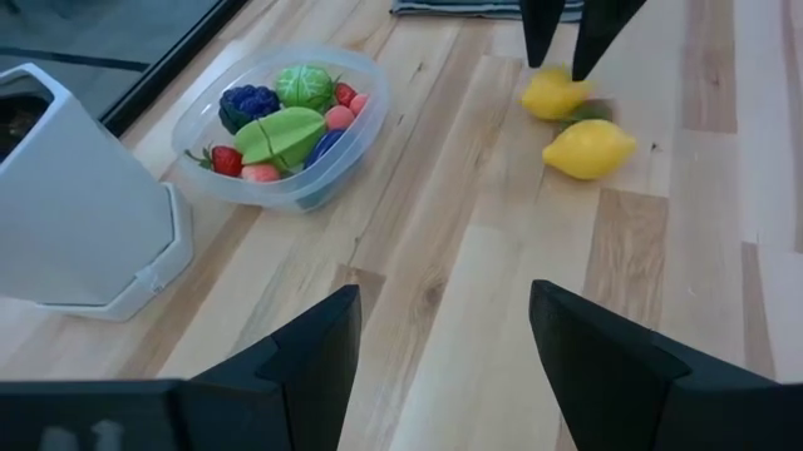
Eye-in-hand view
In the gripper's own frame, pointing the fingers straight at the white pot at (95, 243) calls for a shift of 8.5 inches to the left and 1.7 inches down.
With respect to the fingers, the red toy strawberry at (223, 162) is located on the left.
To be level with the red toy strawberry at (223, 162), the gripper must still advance 9.8 inches.
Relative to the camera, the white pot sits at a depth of 10.5 inches.
